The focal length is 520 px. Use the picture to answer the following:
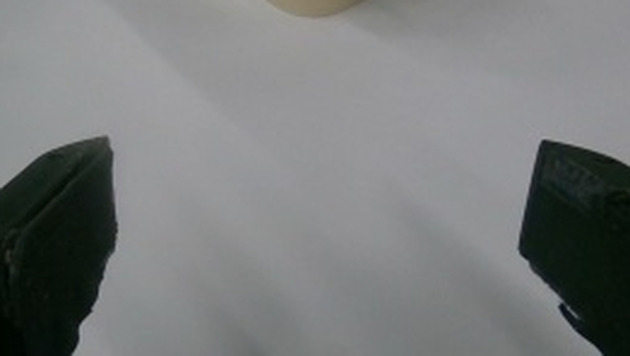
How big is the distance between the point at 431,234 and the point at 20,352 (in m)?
0.16

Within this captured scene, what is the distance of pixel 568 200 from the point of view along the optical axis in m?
0.09

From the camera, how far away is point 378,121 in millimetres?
237

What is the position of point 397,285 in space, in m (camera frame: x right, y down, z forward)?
(0.029, 0.037, 0.191)

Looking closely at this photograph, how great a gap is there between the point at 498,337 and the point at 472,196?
56 millimetres

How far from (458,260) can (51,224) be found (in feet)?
0.51

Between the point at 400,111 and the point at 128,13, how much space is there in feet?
0.53

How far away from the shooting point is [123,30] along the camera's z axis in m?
0.27

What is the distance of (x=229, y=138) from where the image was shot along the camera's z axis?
229mm

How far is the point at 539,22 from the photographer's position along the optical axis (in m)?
0.28

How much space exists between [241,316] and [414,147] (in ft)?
0.33

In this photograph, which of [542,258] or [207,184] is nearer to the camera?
[542,258]

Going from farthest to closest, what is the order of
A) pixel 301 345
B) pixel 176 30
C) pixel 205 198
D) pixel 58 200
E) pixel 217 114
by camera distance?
pixel 176 30 → pixel 217 114 → pixel 205 198 → pixel 301 345 → pixel 58 200

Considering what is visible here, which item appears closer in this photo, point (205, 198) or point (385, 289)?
point (385, 289)

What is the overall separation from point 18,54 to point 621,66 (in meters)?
0.30

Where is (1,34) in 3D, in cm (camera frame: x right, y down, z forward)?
(-17.4, -7.9, 26.9)

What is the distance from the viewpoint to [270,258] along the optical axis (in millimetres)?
195

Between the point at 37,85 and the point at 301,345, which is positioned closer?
the point at 301,345

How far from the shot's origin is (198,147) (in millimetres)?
225

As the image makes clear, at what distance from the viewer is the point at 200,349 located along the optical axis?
0.17m

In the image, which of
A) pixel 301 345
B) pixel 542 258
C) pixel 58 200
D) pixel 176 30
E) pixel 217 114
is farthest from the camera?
pixel 176 30

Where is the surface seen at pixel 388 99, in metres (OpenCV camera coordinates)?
(0.033, -0.036, 0.244)

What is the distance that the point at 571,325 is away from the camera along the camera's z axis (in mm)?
182
